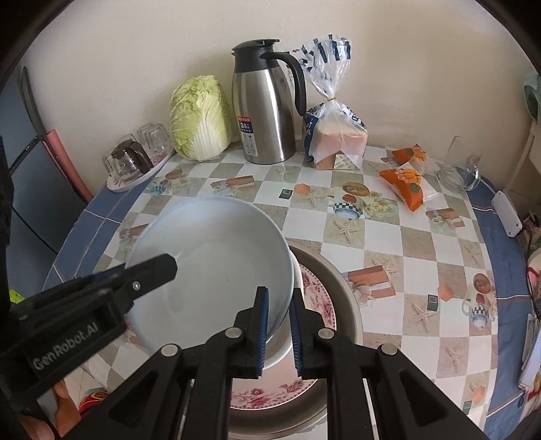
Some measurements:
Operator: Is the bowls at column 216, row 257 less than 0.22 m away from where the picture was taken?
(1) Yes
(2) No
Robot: 1
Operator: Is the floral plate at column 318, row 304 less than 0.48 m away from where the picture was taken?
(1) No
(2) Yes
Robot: 2
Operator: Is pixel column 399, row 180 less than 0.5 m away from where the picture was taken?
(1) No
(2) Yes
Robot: 2
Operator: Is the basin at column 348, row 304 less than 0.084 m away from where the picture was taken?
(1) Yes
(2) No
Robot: 2
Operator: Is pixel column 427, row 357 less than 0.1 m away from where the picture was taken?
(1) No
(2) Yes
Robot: 1
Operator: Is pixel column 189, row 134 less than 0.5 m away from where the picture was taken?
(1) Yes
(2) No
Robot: 1
